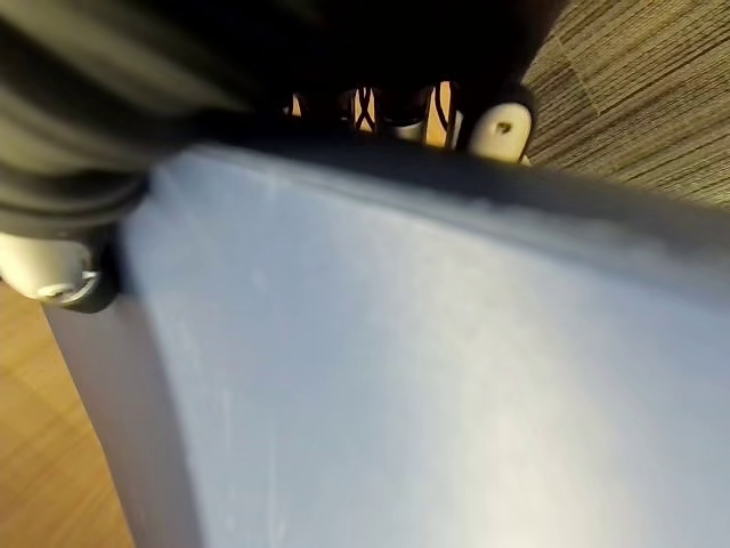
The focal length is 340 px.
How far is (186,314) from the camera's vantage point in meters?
0.08

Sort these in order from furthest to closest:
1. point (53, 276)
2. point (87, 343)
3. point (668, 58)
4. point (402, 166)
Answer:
point (668, 58) > point (87, 343) > point (53, 276) > point (402, 166)

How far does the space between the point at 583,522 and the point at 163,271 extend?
0.318 ft

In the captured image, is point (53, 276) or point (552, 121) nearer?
point (53, 276)

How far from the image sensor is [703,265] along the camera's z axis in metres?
0.03

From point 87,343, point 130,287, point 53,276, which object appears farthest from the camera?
point 87,343

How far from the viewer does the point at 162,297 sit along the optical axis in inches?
3.84

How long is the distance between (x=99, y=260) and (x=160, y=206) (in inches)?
0.94

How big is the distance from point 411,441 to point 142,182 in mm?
78

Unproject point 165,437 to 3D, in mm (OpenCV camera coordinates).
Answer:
(-56, 45, 103)

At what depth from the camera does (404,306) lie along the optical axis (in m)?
0.05

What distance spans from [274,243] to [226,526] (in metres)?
0.09

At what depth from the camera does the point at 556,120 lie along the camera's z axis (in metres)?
0.54

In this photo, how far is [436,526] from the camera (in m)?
0.05

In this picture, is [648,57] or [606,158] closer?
[648,57]

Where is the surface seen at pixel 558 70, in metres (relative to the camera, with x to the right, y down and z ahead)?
(0.300, -0.319, 0.503)

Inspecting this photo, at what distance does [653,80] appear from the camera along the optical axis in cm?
45.6

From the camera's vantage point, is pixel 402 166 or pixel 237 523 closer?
pixel 402 166

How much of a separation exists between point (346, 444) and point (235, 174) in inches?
2.11

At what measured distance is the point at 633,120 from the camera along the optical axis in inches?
19.41

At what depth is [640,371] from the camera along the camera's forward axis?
0.133 feet

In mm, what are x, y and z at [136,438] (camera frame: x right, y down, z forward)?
(-90, 63, 142)
